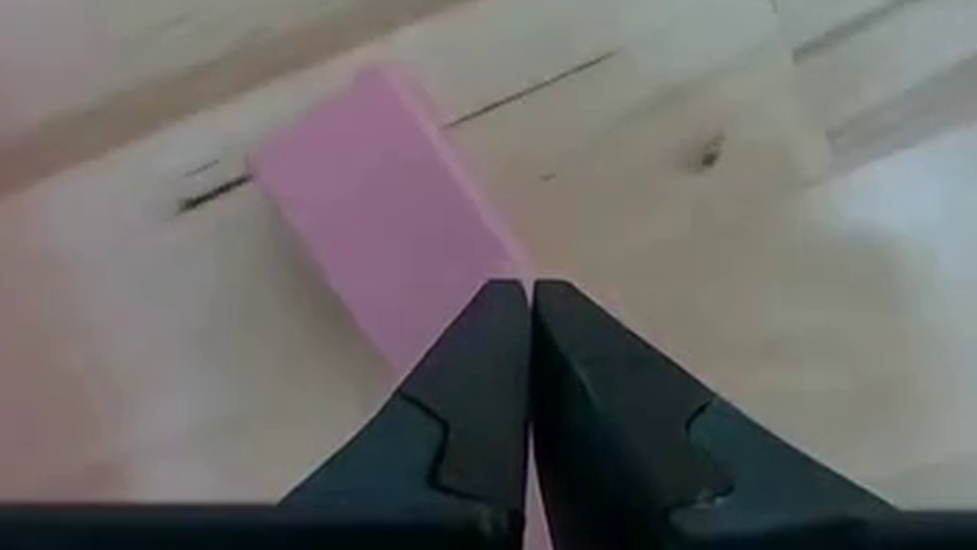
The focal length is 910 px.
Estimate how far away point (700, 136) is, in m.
0.132
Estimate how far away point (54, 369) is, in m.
0.141
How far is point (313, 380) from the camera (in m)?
0.137
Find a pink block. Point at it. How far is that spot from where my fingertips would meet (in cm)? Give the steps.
Where the fingertips would meet: at (533, 326), depth ≈ 11.0 cm
Pink block: at (383, 203), depth ≈ 13.3 cm
Ahead = object depth − fingertip depth = 13.3 − 11.0 = 2.3 cm
Right of the fingertips ≈ -2.0 cm
Down from the fingertips ≈ -1.4 cm
Straight-line distance = √(ahead² + right² + down²) = √(2.3² + (-2.0)² + (-1.4)²) = 3.4 cm
